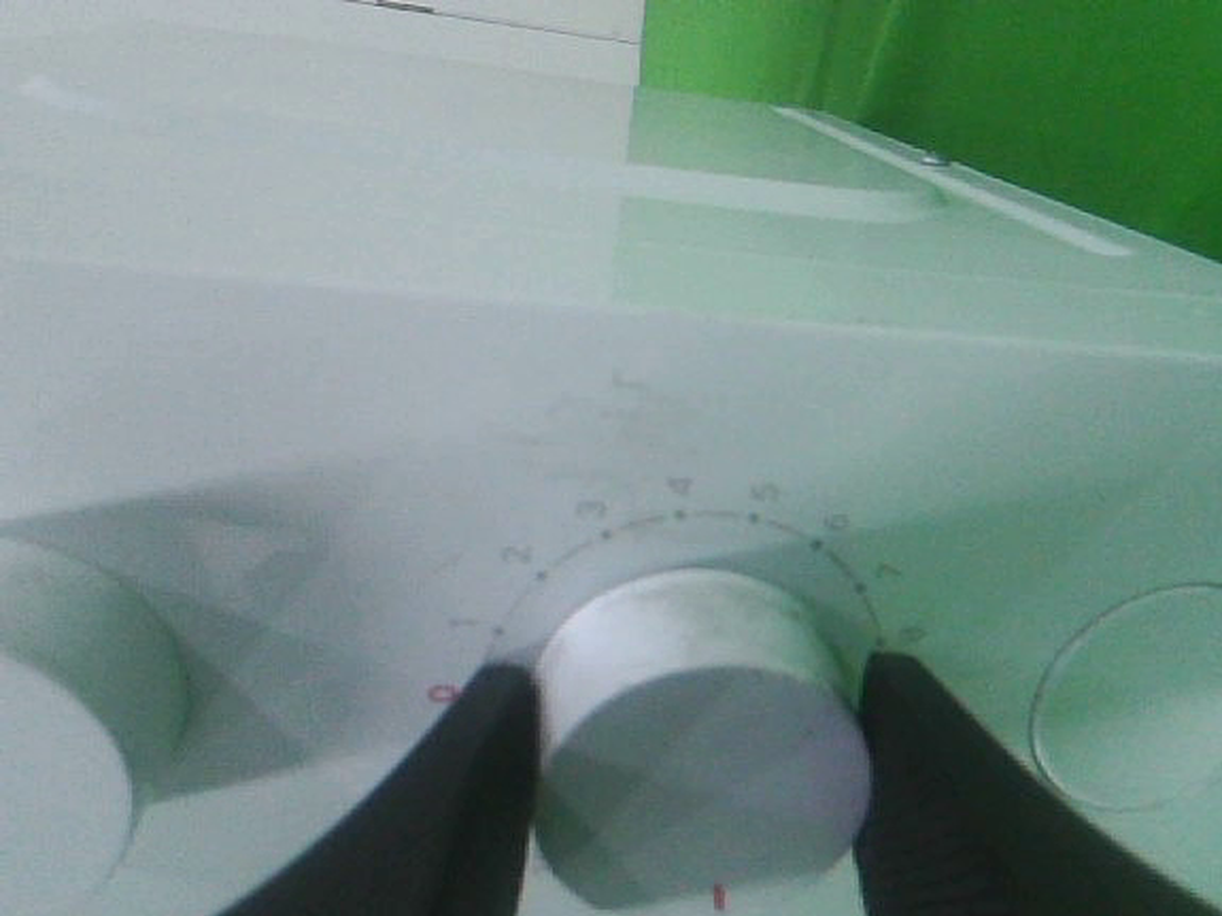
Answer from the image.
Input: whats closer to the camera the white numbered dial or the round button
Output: The white numbered dial
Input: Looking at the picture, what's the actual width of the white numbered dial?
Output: 3.2 cm
